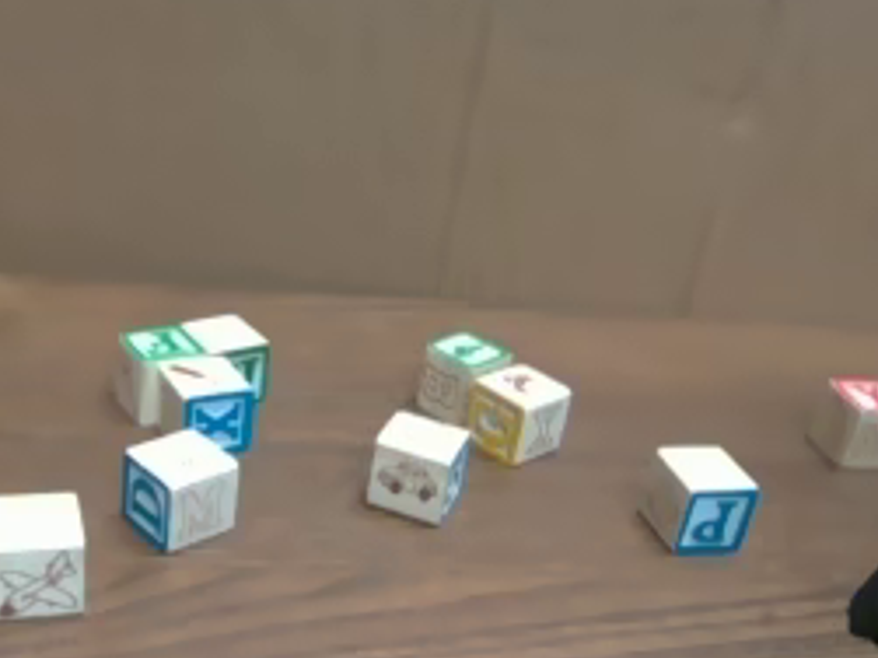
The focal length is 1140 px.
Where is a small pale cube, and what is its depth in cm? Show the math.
Location: (421, 456)
Opposite edges: (404, 516), (433, 422)
Apparent size = sqrt((433 - 404)^2 + (516 - 422)^2) = 98 px
Real size: about 3.8 cm
Depth = focal length * real size / apparent size = 1140 * 3.8 / 98 = 44.2 cm
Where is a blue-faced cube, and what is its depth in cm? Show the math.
Location: (701, 495)
Opposite edges: (645, 500), (757, 500)
Apparent size = 757 - 645 = 112 px
Real size: about 4.2 cm
Depth = focal length * real size / apparent size = 1140 * 4.2 / 112 = 42.8 cm
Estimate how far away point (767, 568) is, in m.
0.444
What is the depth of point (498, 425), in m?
0.490
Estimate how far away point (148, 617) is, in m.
0.380
